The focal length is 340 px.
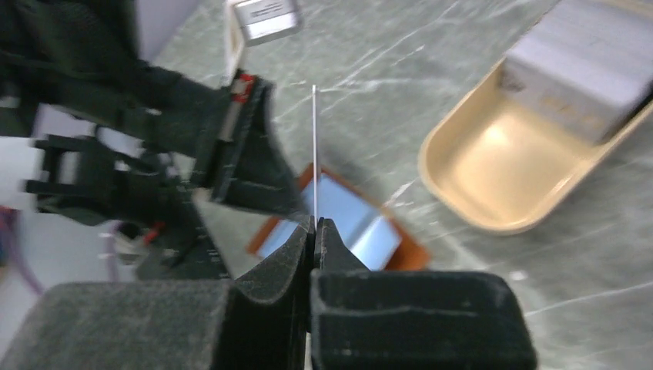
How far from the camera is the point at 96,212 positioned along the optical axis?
1.186 feet

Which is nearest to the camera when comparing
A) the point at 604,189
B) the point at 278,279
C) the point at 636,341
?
the point at 278,279

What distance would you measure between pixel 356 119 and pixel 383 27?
4.53 inches

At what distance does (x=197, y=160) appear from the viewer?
0.235 meters

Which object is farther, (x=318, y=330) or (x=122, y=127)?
(x=122, y=127)

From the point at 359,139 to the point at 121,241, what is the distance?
38.2 cm

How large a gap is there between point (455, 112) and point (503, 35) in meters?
0.112

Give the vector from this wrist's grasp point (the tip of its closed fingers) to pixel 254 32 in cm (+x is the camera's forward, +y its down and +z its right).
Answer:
(7.5, -12.0, -4.7)

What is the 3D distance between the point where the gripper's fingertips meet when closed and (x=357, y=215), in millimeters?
180

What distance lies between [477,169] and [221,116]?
0.216 meters

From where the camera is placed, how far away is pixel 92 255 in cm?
50.9

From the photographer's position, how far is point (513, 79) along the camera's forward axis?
0.269 metres

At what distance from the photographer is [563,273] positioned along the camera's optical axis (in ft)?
0.804

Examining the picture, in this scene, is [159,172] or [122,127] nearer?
[122,127]

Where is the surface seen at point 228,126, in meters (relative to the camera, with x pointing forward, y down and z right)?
(0.237, -0.041, -0.074)

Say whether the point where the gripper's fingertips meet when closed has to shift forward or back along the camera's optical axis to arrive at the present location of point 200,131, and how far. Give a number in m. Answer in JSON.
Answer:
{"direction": "forward", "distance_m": 0.089}

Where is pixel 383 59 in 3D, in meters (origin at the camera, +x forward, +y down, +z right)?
(0.369, -0.137, 0.057)

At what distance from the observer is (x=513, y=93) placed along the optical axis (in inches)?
11.13

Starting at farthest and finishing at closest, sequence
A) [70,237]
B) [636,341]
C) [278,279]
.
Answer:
[70,237]
[636,341]
[278,279]

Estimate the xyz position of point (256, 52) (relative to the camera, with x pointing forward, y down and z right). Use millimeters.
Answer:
(470, -185, -107)

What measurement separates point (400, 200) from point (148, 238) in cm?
34.5

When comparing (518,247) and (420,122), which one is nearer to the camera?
(518,247)

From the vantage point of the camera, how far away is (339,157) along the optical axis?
1.182 feet

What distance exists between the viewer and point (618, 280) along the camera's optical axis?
9.05 inches

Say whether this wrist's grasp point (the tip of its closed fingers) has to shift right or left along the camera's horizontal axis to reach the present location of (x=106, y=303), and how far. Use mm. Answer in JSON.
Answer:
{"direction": "left", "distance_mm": 17}

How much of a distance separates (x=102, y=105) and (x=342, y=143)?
217 millimetres

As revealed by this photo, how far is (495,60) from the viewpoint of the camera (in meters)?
0.312
